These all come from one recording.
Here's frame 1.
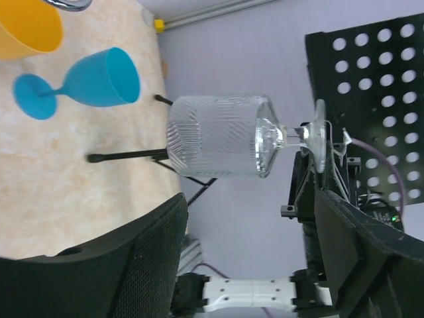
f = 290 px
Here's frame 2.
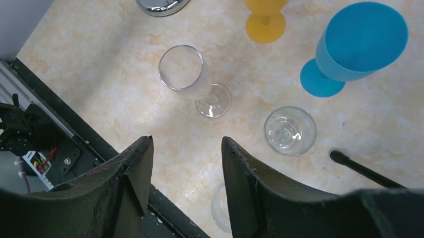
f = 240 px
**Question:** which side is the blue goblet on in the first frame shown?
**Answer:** Left

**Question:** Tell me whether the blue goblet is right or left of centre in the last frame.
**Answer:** Right

